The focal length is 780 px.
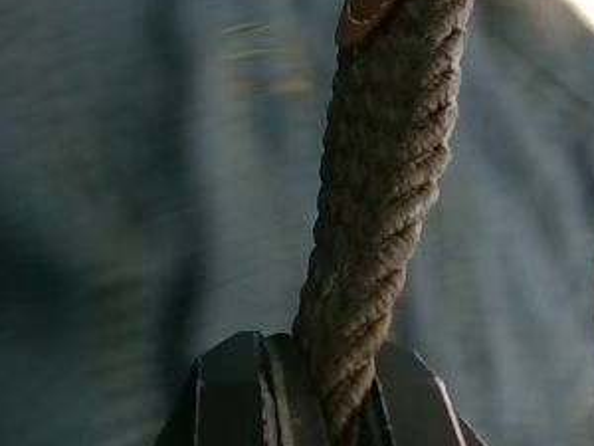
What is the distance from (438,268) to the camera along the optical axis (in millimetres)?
238

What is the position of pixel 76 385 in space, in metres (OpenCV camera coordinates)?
(-0.034, 0.025, 0.117)

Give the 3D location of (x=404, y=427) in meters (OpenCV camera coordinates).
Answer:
(0.009, 0.018, 0.067)

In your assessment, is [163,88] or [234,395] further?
[163,88]

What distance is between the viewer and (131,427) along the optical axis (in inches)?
4.85

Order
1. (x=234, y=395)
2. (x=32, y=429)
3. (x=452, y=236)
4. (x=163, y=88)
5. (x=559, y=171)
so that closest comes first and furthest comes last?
(x=234, y=395), (x=32, y=429), (x=163, y=88), (x=452, y=236), (x=559, y=171)

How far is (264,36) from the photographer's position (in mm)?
190

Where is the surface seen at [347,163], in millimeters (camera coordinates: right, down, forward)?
(5, -6, 78)

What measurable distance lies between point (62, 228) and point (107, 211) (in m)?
0.011

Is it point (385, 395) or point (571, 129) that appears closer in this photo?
point (385, 395)

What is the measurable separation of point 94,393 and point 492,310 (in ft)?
0.567

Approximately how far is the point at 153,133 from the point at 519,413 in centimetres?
16.5

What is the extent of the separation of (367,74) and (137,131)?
7.8cm

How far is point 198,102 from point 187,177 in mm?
19

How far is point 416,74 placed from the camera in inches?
2.84

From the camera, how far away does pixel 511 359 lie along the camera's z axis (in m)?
0.263

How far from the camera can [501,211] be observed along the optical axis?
0.963ft

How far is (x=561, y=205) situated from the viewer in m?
0.342

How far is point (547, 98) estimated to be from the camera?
0.346 m

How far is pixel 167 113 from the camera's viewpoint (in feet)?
0.508

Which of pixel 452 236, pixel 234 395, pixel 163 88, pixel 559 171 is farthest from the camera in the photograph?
pixel 559 171

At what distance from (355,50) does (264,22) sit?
0.381 ft

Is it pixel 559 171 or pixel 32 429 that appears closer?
pixel 32 429
